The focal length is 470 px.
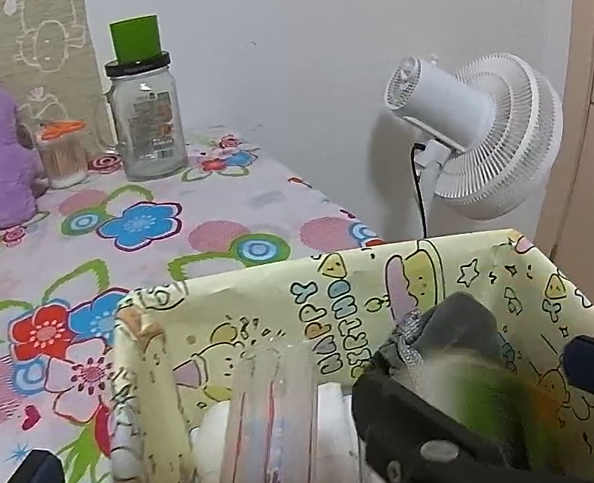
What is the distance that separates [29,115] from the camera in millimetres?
532

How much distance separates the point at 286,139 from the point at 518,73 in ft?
1.30

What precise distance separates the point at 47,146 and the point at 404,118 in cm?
49.8

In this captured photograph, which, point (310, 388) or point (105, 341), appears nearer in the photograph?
point (310, 388)

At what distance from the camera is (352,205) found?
893 millimetres

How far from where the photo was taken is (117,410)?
12.7cm

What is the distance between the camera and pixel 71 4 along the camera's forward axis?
49.7 centimetres

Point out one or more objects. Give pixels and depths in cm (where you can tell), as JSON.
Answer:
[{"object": "small toothpick jar", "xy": [62, 153], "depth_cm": 50.5}, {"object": "yellow cartoon-print box", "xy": [151, 444]}, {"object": "white floor fan", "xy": [482, 134], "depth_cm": 67.9}]

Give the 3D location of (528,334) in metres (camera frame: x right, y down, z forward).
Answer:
(0.116, 0.040, 0.207)

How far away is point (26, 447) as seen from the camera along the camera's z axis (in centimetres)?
21.8

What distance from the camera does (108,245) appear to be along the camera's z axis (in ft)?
1.31

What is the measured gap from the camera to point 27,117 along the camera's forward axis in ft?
1.75

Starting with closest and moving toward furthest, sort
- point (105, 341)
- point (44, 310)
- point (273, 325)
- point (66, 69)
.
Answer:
1. point (273, 325)
2. point (105, 341)
3. point (44, 310)
4. point (66, 69)

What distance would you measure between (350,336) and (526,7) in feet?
3.38

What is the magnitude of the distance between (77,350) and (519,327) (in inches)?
10.86

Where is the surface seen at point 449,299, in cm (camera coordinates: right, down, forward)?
(6.9, 2.4, 20.0)

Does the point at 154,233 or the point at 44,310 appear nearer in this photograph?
the point at 44,310

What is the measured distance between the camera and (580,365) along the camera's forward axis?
0.467 feet
